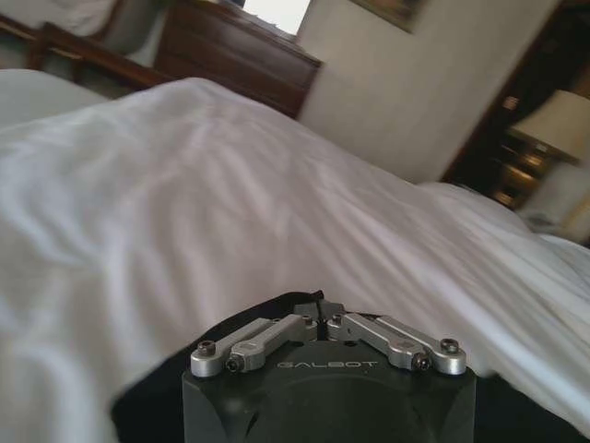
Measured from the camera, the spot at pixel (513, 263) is 40 inches away.
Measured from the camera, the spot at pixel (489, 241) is 45 inches away.
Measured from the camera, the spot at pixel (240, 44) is 103 inches away.
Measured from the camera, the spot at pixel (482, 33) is 120 inches away.
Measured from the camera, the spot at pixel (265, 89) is 108 inches away.
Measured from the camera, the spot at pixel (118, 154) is 21 inches away.
